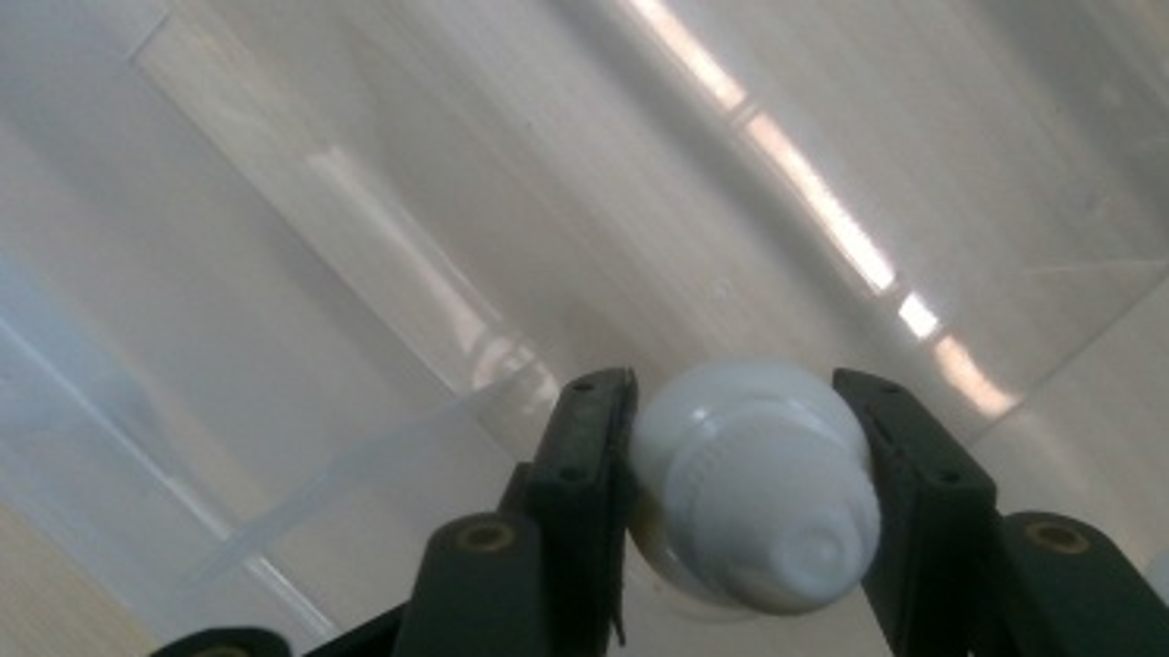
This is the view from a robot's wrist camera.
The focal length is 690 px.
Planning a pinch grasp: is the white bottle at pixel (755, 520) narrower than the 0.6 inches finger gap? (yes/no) no
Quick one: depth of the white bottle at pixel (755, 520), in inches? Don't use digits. three inches
